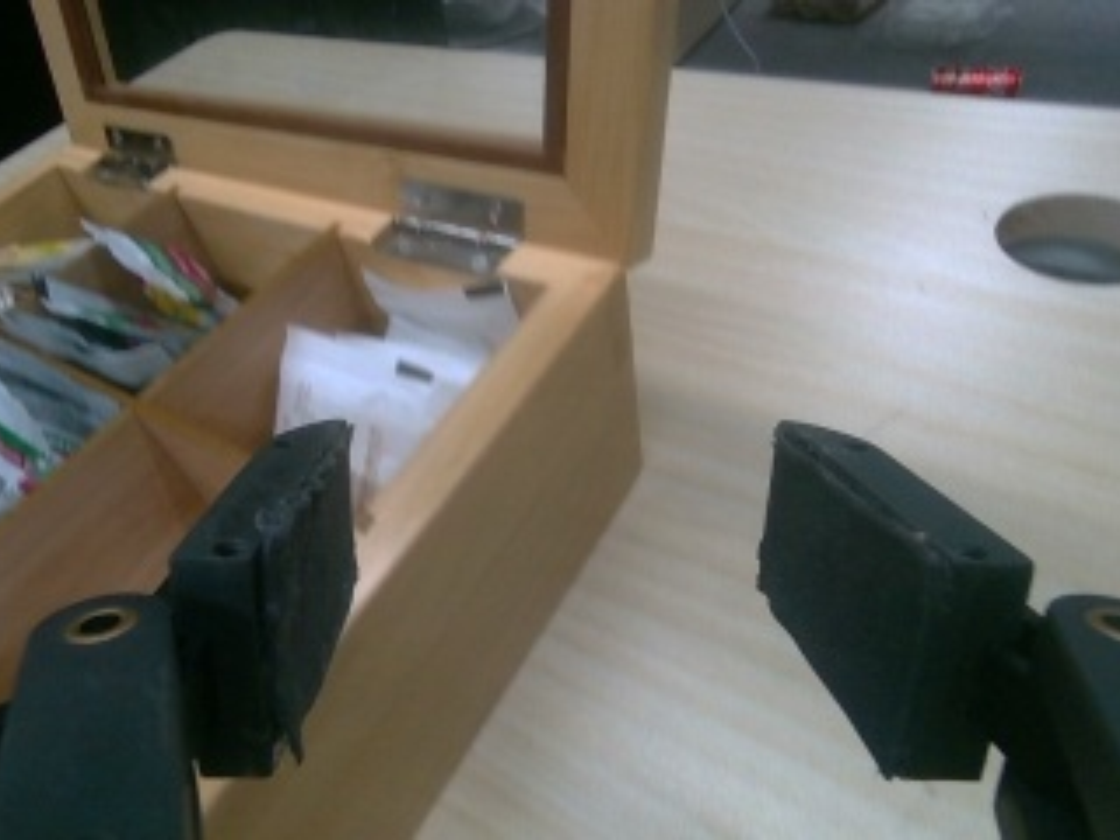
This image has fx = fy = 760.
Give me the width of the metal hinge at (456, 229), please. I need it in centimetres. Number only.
1.9
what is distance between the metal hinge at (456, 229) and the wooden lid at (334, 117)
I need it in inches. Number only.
2.1
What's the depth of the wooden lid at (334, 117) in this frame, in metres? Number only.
0.210
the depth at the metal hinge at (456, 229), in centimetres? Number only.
18.9
